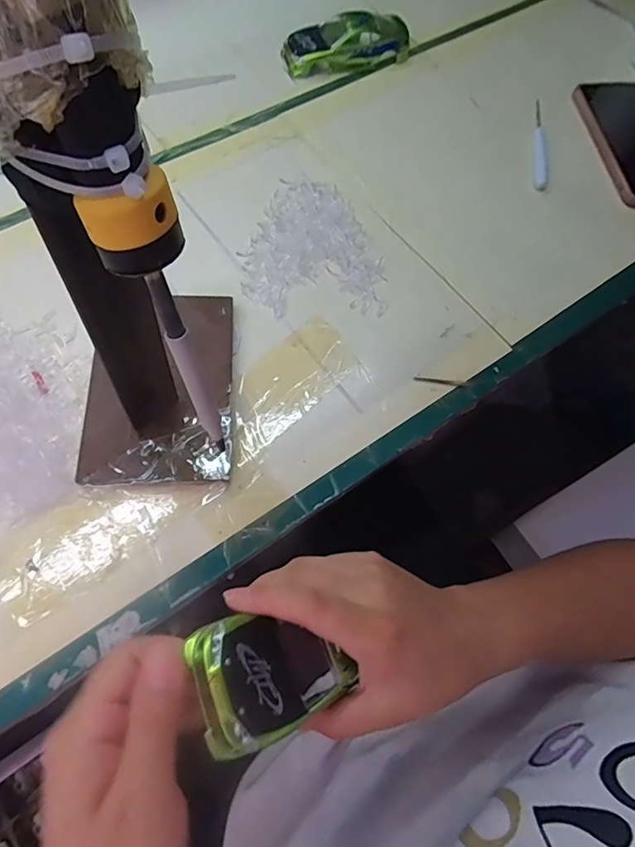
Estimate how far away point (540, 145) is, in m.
0.470
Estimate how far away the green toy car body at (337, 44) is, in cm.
50.4
